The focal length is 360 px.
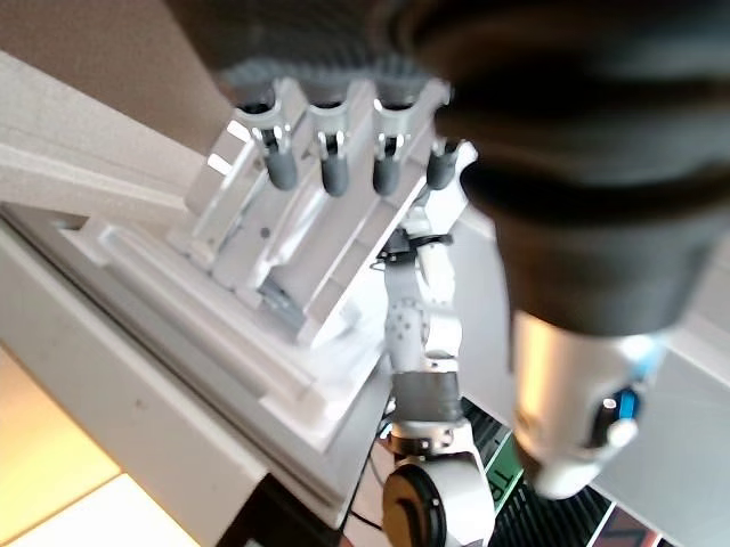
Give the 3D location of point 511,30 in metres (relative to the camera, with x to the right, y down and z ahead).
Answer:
(0.018, -0.034, 0.047)

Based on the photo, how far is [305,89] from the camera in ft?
0.416

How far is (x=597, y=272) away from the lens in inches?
2.45

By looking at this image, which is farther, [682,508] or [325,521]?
[682,508]

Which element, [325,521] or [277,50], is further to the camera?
[325,521]

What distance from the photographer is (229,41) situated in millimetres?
71

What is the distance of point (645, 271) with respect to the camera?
2.38 inches

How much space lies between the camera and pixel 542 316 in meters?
0.076

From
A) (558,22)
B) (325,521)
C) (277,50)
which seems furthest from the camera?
(325,521)

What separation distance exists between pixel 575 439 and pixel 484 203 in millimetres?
69

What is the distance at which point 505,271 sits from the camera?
0.078 metres

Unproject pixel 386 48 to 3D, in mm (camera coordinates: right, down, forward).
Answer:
(3, -42, 62)

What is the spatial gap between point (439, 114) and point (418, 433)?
28.1cm

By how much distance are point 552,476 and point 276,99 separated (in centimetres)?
14.5

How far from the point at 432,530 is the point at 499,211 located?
0.922 feet

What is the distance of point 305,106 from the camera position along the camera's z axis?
0.257 m

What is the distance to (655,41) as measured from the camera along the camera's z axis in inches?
1.60

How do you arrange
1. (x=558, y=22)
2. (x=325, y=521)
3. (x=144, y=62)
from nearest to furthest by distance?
(x=558, y=22) < (x=325, y=521) < (x=144, y=62)

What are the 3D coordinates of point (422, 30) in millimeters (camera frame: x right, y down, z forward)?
(8, -40, 55)

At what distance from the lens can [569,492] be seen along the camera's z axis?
0.116 m

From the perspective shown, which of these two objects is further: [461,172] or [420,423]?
[420,423]
